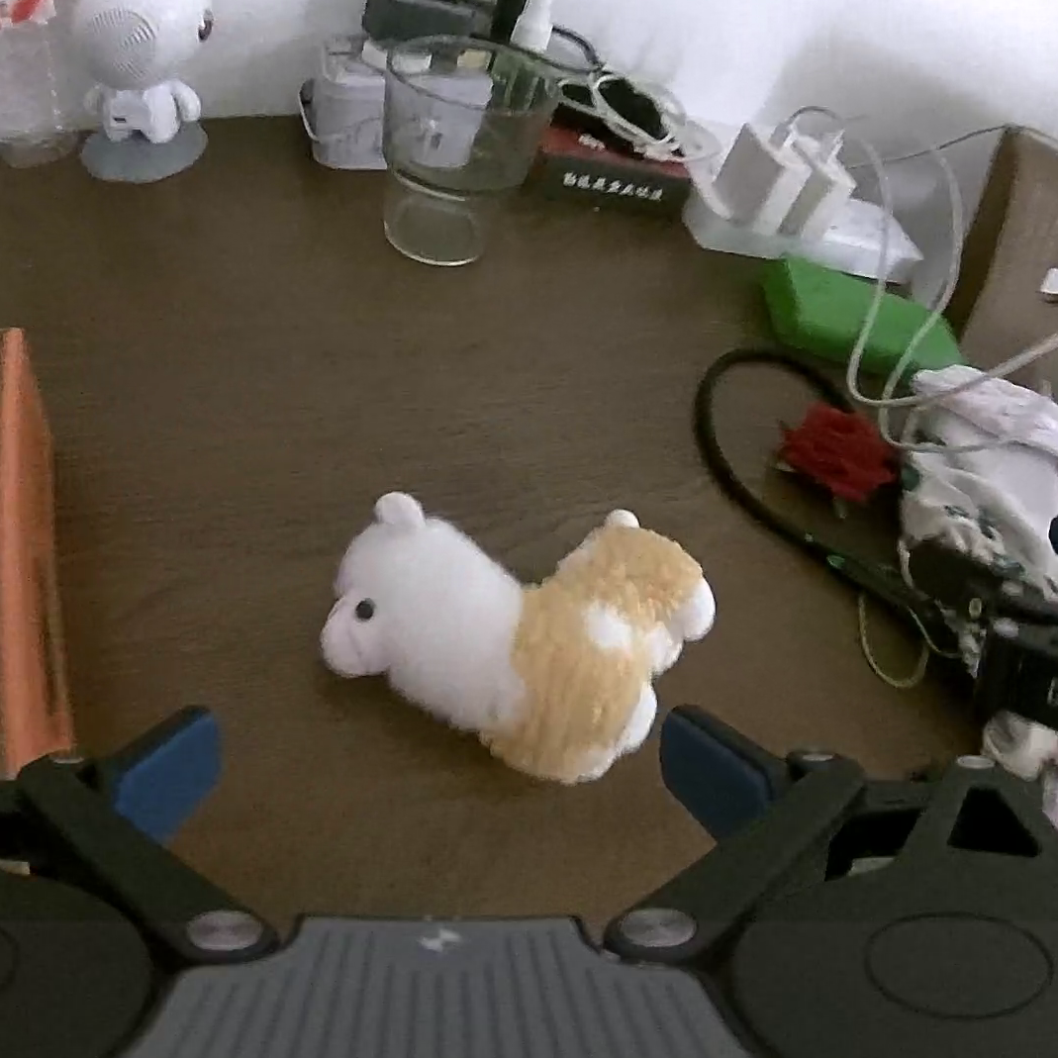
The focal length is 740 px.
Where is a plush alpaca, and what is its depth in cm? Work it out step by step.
Pixel: (520, 646)
Edges: (365, 527), (655, 686)
Apparent size = √((655 − 365)² + (686 − 527)²) = 331 px
True size ≈ 10.8 cm
Distance = focal length × true size ÷ apparent size = 740 × 10.8 ÷ 331 = 24.1 cm
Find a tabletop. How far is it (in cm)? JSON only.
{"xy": [272, 404], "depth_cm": 32.2}
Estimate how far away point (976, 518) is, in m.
0.31
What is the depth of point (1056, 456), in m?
0.29
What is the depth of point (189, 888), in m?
0.07
